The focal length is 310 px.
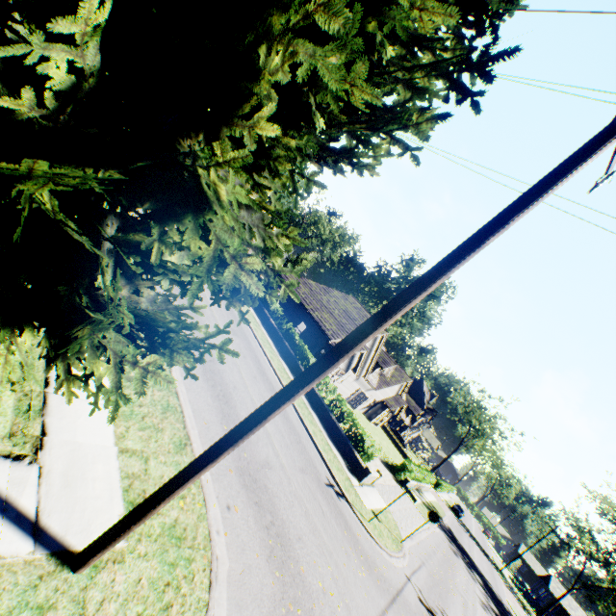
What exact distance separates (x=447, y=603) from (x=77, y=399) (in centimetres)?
1951

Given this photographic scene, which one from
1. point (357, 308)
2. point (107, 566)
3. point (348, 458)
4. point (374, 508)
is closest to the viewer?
point (107, 566)

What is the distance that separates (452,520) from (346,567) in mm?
45086

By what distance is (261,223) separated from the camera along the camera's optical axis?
383 cm

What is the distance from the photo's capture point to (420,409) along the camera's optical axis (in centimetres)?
5366

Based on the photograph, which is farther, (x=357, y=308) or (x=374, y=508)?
(x=357, y=308)

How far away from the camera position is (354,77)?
2771mm

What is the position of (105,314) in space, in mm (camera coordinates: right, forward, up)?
(-1768, 2688, -55)

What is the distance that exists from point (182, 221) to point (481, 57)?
3.57m

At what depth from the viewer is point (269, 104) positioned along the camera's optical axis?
2695 mm

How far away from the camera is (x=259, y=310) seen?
25391mm

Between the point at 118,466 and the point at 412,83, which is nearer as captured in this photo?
the point at 412,83

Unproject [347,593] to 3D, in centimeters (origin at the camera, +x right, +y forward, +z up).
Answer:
(108, 836, -775)

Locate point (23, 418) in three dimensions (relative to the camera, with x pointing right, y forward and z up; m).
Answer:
(-4.04, 4.38, -1.57)

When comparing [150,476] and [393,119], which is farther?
[150,476]

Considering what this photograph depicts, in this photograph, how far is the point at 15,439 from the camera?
411cm

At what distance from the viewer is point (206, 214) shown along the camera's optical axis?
10.2 ft

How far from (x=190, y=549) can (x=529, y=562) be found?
111 metres

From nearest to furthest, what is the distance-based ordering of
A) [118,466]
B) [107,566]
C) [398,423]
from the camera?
[107,566], [118,466], [398,423]

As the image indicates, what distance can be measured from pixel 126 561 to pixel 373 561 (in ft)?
33.9

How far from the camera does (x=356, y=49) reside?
279 cm

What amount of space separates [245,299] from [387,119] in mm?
2691

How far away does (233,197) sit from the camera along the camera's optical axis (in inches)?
102
